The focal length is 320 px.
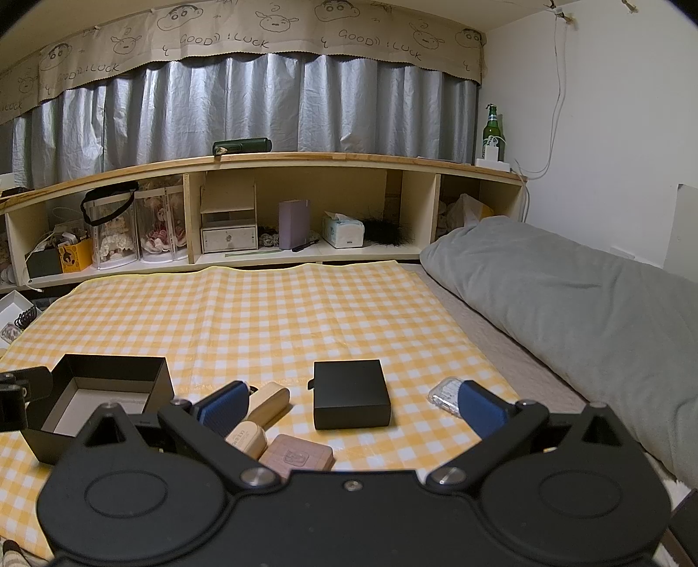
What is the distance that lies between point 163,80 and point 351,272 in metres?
0.962

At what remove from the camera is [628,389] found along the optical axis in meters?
0.359

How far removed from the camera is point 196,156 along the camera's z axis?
0.946 metres

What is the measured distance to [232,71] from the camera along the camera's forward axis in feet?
2.791

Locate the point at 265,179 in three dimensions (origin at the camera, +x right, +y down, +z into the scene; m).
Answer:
(-0.294, -0.402, 0.973)

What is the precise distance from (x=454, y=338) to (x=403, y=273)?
0.289 meters

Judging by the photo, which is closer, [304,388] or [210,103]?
[304,388]

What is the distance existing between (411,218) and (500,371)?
0.676 m

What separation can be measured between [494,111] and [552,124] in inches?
10.17

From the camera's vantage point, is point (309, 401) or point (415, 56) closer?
point (309, 401)

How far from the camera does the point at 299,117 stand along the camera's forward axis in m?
0.999

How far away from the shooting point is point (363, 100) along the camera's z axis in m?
1.014

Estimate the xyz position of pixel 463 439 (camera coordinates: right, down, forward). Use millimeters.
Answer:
(145, 183, 391)

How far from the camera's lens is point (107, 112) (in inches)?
30.91

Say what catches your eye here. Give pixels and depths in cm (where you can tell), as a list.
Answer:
- rounded block [271, 401]: 41.4 cm
- clear case [445, 395]
- grey pillow [567, 301]: 54.8 cm
- closed black box [351, 395]: 41.7 cm

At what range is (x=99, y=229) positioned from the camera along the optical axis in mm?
736

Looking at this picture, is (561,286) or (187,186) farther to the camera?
(187,186)

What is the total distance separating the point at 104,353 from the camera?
1.543ft
